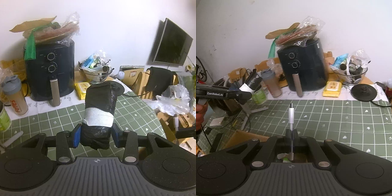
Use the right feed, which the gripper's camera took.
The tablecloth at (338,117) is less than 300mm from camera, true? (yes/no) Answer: No
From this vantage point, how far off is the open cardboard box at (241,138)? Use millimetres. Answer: Roughly 345mm
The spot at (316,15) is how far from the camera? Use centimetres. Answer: Roughly 67.0cm
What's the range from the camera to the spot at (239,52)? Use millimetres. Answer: Roughly 1207mm
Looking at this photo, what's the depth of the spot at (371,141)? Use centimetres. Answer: Roughly 31.9cm
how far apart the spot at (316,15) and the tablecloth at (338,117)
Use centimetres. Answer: Roughly 73.1cm
